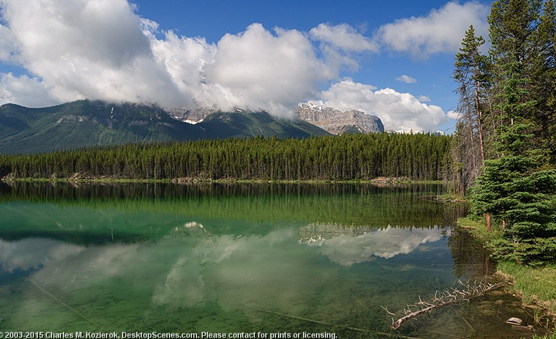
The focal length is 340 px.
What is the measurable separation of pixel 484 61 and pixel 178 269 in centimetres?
3006

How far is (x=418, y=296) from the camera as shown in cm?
1639

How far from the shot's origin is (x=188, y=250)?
26739 millimetres

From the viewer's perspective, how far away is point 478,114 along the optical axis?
29.5 meters

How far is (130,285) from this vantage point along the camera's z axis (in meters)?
18.7

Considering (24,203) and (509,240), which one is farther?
(24,203)

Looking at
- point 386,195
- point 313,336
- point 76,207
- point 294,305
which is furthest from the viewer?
point 386,195

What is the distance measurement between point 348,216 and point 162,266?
89.6 ft

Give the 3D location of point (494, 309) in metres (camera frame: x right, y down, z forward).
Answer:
(9.20, 5.98, 14.34)

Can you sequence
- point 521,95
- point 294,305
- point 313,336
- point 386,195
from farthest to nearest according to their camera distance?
point 386,195 > point 521,95 > point 294,305 > point 313,336

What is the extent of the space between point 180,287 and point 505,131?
864 inches

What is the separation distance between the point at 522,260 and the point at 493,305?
19.9ft

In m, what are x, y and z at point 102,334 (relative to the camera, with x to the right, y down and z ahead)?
(-6.86, 6.43, 13.17)

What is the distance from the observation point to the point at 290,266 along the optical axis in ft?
72.1

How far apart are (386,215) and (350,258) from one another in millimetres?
22724

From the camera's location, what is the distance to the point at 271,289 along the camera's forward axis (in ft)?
57.8

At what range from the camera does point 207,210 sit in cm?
5282

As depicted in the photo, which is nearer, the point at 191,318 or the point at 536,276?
the point at 191,318

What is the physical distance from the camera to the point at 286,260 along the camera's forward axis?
23.6 metres

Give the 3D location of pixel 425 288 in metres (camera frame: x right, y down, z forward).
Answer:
(7.68, 6.21, 17.56)

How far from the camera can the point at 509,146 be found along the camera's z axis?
63.6ft

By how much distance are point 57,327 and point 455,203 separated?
193ft

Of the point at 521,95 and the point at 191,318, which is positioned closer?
the point at 191,318
